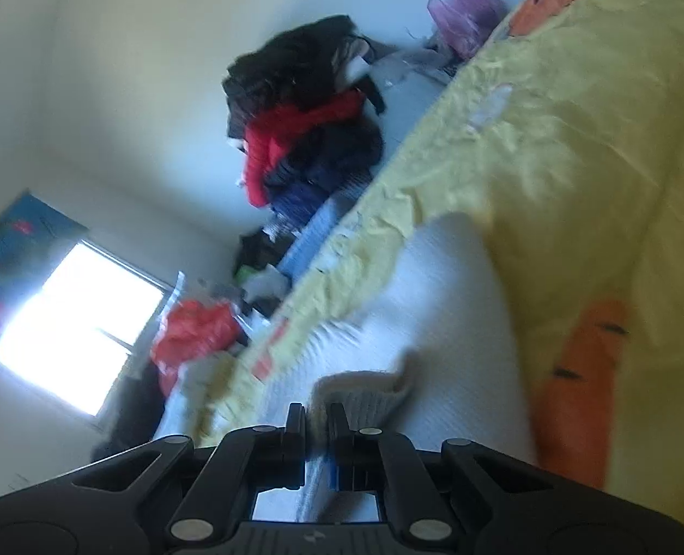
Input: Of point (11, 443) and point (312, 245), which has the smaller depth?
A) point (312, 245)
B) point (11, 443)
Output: A
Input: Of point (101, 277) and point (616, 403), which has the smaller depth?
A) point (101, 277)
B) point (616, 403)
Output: B
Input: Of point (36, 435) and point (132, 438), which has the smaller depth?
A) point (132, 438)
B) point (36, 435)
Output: A
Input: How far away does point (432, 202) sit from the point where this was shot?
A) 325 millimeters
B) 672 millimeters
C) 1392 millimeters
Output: A
